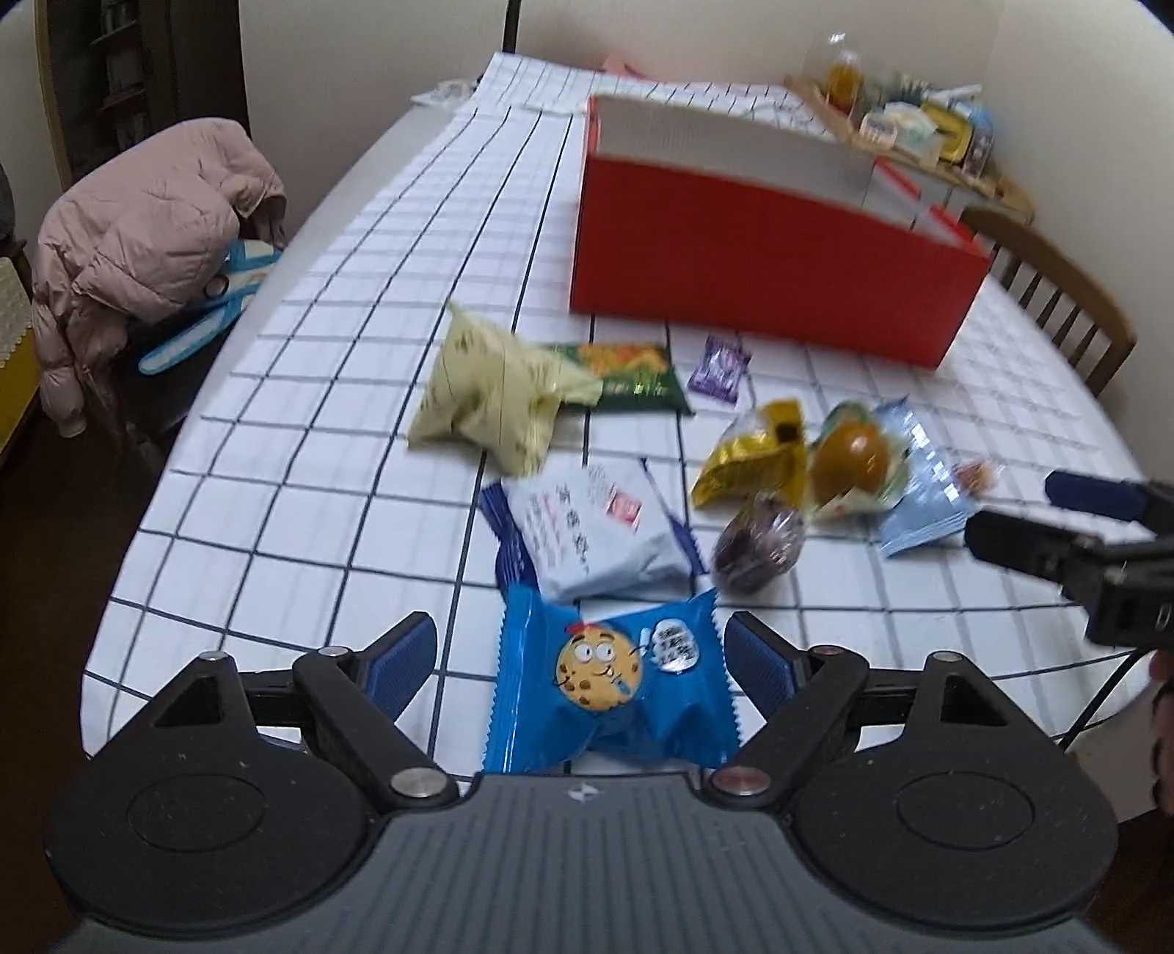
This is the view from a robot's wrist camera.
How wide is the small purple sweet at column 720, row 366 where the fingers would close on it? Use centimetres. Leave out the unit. 2.8
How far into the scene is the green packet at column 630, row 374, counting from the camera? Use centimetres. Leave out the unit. 28.4
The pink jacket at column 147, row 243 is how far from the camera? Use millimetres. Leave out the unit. 619
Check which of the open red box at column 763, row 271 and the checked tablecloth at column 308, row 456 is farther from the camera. open red box
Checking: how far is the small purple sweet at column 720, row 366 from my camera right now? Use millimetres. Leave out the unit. 302
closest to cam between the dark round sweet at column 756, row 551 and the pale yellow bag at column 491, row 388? dark round sweet
